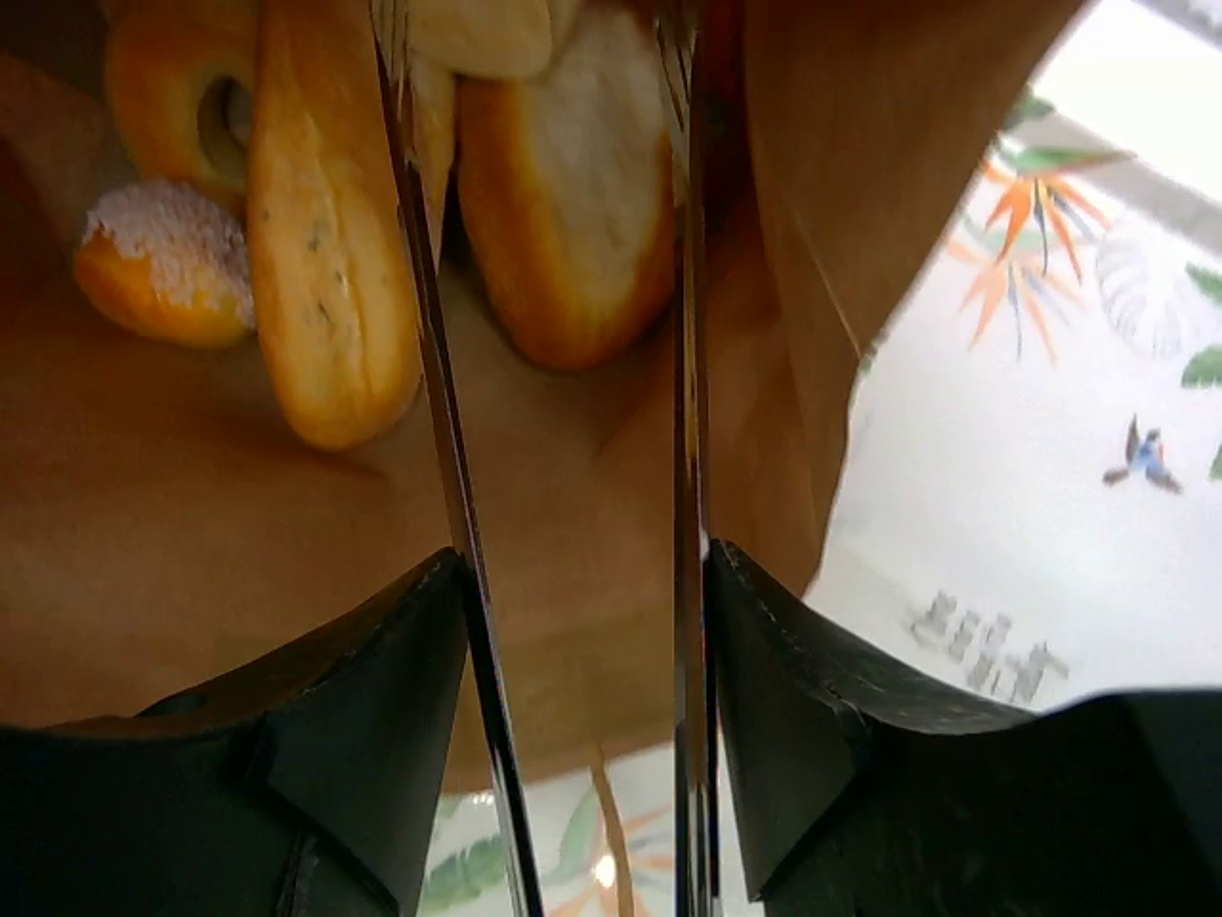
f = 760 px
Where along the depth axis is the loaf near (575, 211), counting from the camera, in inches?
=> 10.1 inches
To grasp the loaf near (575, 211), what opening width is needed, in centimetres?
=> 7.4 centimetres
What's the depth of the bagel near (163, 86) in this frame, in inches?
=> 9.8 inches
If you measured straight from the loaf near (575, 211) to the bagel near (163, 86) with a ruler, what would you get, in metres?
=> 0.143 metres
